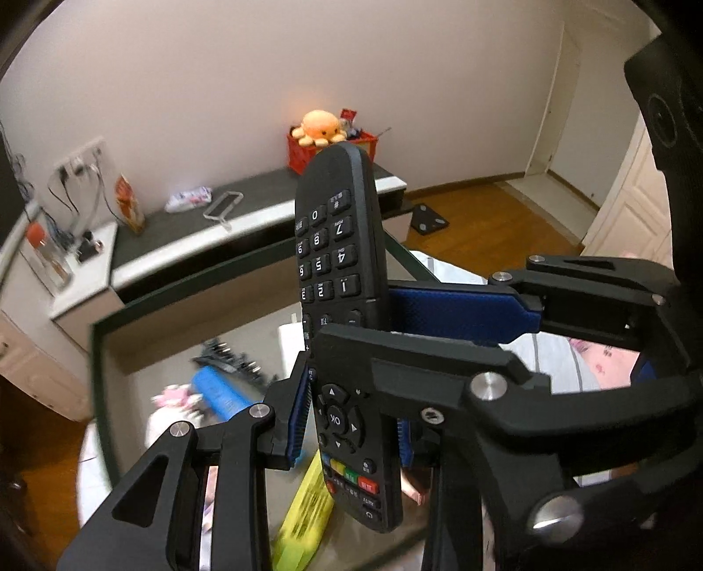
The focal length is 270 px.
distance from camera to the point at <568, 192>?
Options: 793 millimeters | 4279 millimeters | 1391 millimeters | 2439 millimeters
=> 2439 millimeters
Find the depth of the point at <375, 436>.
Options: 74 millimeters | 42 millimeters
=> 74 millimeters
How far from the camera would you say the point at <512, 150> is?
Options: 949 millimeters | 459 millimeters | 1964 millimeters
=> 1964 millimeters
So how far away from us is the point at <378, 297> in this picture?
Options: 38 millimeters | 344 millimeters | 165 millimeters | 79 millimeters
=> 79 millimeters
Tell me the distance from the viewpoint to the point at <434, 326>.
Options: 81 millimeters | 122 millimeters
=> 81 millimeters
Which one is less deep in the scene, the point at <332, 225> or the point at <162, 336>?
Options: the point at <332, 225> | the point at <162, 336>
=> the point at <332, 225>
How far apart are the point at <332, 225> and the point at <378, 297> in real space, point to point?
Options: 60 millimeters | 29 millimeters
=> 29 millimeters
